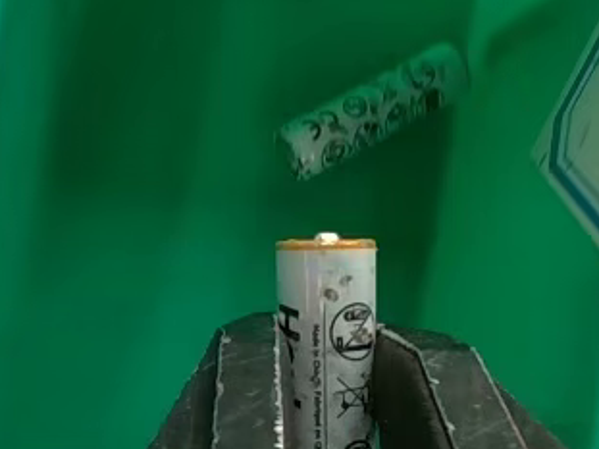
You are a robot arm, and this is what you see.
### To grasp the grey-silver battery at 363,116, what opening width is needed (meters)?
0.015 meters.

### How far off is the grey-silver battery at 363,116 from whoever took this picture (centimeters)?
19.6 centimeters.

